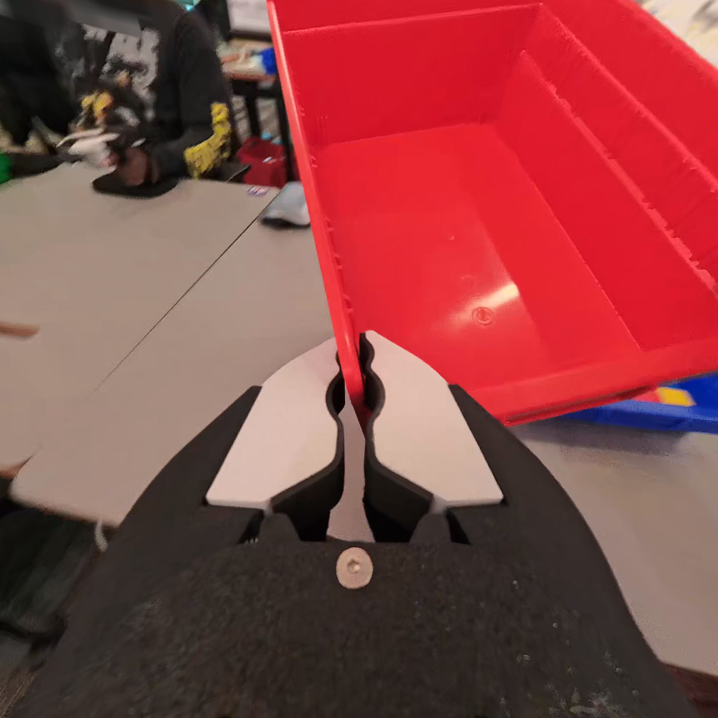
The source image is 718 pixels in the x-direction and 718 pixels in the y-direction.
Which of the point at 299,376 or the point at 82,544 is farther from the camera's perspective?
the point at 82,544

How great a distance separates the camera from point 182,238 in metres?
0.600

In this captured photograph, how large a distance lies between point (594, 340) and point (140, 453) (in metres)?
0.406

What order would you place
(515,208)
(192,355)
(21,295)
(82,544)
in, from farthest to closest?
(82,544) > (21,295) > (192,355) > (515,208)

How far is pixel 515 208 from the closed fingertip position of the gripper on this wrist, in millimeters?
209

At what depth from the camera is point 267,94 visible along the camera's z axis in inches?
82.89

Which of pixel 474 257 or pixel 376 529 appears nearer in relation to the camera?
pixel 474 257

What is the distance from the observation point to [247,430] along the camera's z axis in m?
0.079

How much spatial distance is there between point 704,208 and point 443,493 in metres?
0.221

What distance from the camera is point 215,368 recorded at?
0.373 metres

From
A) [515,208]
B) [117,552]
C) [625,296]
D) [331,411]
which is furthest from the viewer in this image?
[515,208]

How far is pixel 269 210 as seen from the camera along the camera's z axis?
1.990ft

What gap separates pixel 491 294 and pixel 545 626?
0.213m

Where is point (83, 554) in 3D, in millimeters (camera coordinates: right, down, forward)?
(-737, 521, 805)

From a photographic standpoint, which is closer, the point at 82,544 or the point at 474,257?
the point at 474,257

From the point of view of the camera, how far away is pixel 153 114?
2.864 feet

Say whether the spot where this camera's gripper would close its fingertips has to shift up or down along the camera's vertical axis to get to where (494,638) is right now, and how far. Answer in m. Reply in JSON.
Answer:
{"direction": "down", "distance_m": 0.048}

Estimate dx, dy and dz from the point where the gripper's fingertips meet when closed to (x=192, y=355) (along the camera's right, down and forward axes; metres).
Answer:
(-0.212, 0.006, 0.241)

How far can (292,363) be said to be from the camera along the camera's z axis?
104 mm

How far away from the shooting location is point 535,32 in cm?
23.6

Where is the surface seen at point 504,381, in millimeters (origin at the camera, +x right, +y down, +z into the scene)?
(96, 15, 200)

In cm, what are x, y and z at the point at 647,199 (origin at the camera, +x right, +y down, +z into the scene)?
(17.8, -9.8, 18.6)

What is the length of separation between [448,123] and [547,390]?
0.281 m

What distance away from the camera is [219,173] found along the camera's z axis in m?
0.977

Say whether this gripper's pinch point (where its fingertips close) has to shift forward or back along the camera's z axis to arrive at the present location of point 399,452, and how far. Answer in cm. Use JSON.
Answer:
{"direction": "back", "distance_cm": 7.0}

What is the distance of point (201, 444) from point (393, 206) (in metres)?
0.242

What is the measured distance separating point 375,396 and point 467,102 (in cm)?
31.5
